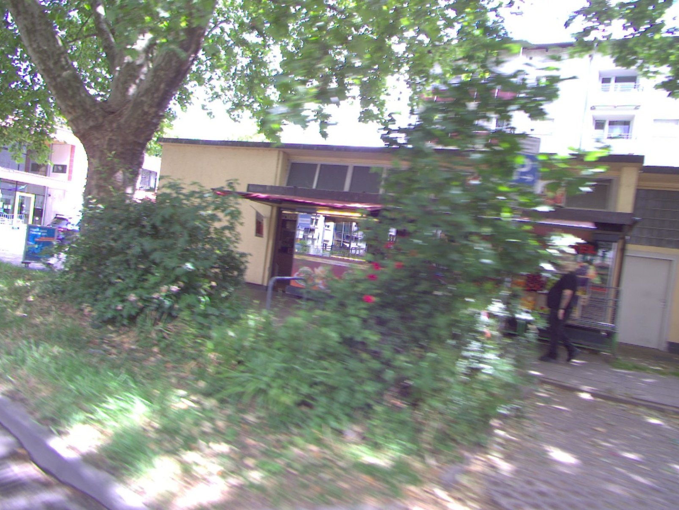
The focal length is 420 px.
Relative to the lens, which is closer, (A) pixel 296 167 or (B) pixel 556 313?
(B) pixel 556 313

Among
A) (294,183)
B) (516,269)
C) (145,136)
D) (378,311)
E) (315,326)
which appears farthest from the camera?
(294,183)

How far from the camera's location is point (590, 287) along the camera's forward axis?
7.87 metres

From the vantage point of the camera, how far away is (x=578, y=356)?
6717 mm

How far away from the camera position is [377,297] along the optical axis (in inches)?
172

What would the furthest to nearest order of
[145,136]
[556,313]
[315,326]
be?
1. [145,136]
2. [556,313]
3. [315,326]

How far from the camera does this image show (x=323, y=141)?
3.55 m

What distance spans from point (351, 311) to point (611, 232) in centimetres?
648

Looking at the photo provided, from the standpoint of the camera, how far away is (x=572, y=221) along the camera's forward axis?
7.96 m

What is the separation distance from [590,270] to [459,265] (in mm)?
5973

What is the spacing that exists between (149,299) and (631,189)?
30.8ft

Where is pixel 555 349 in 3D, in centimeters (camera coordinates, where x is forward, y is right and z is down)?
(669, 360, 151)

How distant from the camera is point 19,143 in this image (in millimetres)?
14268

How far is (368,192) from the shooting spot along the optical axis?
11436 mm

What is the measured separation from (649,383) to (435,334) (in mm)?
4364

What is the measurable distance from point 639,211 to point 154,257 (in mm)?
10011

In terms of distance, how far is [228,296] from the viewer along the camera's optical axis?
6.72 metres

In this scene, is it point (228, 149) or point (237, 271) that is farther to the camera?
point (228, 149)

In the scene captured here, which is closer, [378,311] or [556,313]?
[378,311]

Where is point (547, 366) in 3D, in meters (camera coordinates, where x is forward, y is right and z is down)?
(6.41, 3.31, 1.71)

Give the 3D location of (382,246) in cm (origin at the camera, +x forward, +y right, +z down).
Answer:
(514, 54, -10)

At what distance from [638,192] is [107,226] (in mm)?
10582

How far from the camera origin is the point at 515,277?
411 cm
